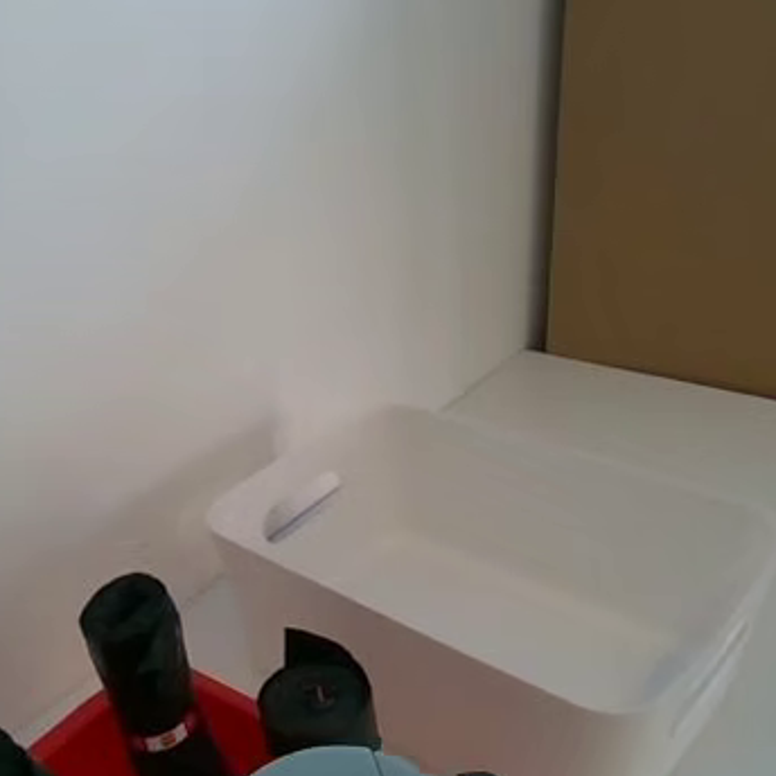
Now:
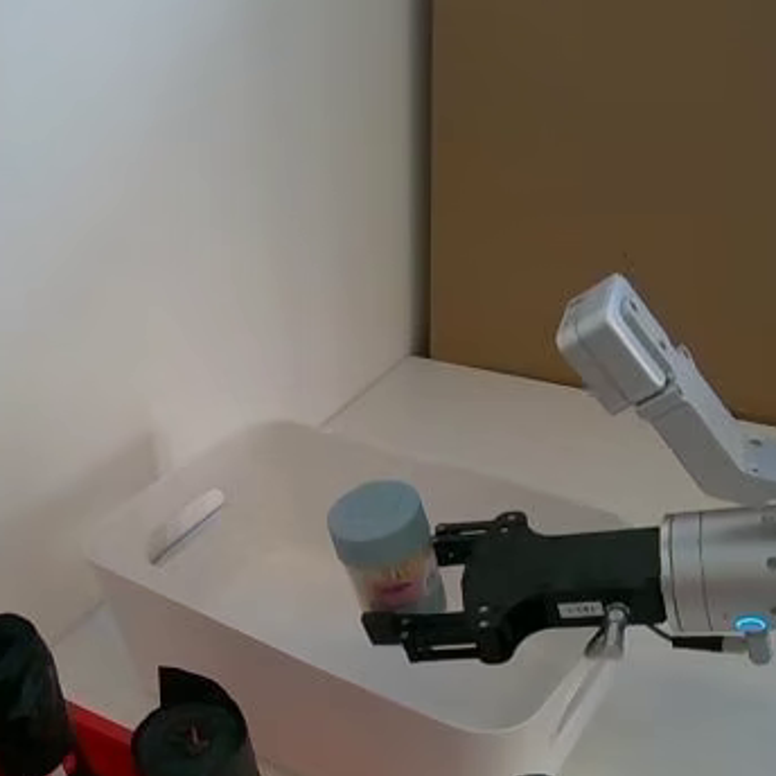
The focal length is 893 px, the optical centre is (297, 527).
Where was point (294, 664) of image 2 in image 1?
[412, 637]
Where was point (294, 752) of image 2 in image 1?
[406, 728]
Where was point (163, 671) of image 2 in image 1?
[289, 632]
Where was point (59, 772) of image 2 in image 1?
[180, 730]
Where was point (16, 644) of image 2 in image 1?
[149, 600]
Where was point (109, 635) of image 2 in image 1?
[224, 609]
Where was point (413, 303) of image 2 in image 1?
[533, 295]
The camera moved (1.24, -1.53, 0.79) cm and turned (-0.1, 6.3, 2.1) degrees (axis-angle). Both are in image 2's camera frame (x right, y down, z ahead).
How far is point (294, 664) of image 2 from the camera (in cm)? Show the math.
Match in image 1: (412, 637)
Lens distortion: small
With the camera's turn undone = (412, 637) rotated by (0.1, -6.3, -2.1) degrees = (317, 632)
Shift in y = 632 - 664 = -32 px
Pixels from centre = 632 - 527 = 105 px
Depth = (focal length * move down - pixels from centre * move ahead) / shift = (893 * (-1.53) - 105 * 0.79) / (-32) = (-1366.29 - 82.95) / (-32) = -1449.24 / (-32) = 45.3 cm
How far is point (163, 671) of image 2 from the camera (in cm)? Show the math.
Match in image 1: (289, 632)
Lens distortion: small
With the camera's turn undone = (289, 632) rotated by (0.1, -6.3, -2.1) degrees = (194, 633)
Shift in y = 633 - 671 = -38 px
Pixels from centre = 633 - 527 = 106 px
Depth = (focal length * move down - pixels from centre * move ahead) / shift = (893 * (-1.53) - 106 * 0.79) / (-38) = (-1366.29 - 83.74) / (-38) = -1450.03 / (-38) = 38.2 cm
